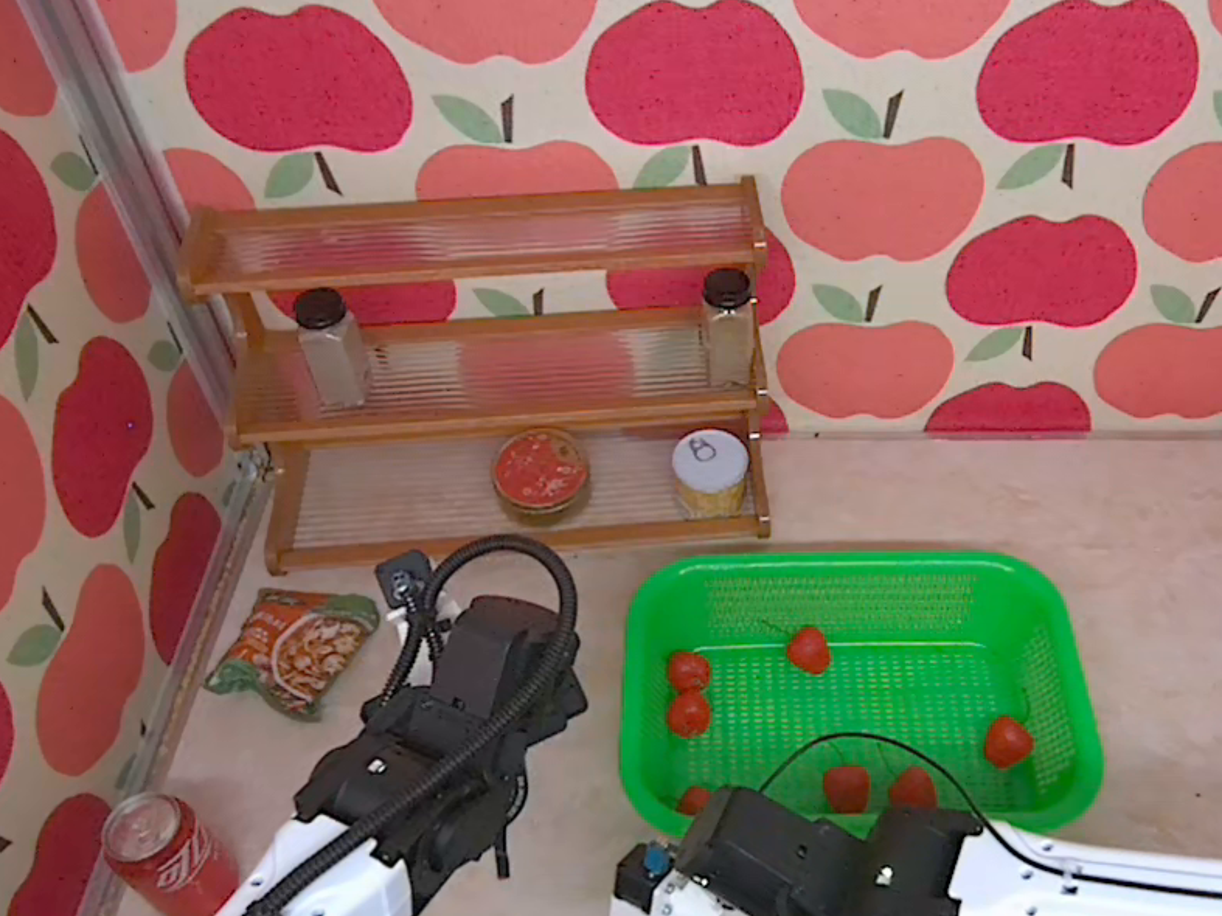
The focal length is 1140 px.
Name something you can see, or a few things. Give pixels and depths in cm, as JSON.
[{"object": "soup seasoning packet", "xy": [295, 648], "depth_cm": 104.2}, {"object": "red round tin", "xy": [538, 477], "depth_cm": 114.0}, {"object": "yellow pull-tab can", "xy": [711, 468], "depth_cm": 112.5}, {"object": "wooden three-tier shelf", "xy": [496, 370], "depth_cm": 118.4}]
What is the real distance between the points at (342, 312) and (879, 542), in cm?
54.5
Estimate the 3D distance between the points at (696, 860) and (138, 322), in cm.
78.8
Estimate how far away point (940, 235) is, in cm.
109.3
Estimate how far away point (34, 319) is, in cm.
88.6
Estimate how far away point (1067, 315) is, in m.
1.160
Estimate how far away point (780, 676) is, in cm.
104.3
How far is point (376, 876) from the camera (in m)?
0.519
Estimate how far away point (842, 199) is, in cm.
106.2
